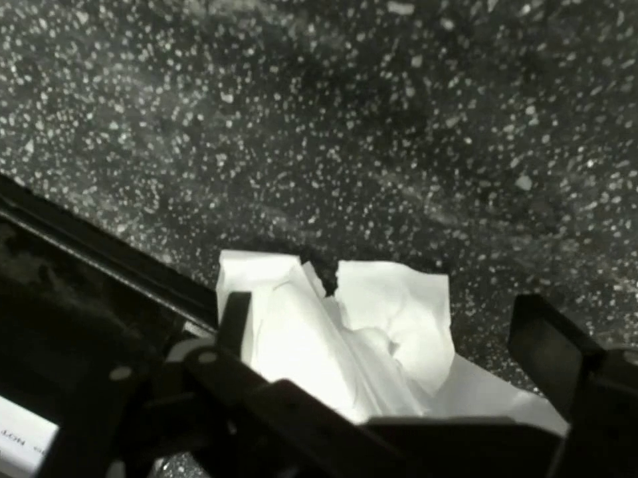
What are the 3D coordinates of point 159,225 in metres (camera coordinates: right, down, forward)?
(-0.063, -0.005, 0.190)

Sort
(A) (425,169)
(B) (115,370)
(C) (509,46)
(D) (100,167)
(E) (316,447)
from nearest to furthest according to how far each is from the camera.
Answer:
1. (E) (316,447)
2. (B) (115,370)
3. (C) (509,46)
4. (A) (425,169)
5. (D) (100,167)

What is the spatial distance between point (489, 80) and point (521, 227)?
50 millimetres

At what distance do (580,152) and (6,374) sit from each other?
279 millimetres

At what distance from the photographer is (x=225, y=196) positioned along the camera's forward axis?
0.176 meters

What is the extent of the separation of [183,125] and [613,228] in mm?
141

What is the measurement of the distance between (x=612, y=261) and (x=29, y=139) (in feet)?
0.683

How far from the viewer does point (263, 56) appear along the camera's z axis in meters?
0.145

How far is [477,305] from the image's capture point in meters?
0.182

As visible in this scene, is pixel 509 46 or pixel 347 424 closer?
pixel 347 424

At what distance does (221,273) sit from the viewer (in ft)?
0.623

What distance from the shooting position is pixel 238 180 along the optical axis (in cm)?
17.1

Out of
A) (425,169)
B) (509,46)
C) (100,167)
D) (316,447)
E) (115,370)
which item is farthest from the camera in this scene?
(100,167)

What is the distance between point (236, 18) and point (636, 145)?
0.117m

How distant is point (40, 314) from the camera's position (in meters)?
0.211

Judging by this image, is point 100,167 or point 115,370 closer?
point 115,370

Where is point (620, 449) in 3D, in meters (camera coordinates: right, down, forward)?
(0.049, 0.035, 0.083)

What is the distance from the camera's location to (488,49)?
0.133 meters

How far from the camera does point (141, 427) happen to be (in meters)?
0.102

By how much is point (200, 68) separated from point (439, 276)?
108 mm

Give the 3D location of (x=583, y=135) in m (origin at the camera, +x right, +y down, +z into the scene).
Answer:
(0.074, -0.029, 0.141)

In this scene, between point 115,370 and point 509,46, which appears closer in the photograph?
point 115,370

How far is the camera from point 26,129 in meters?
0.176
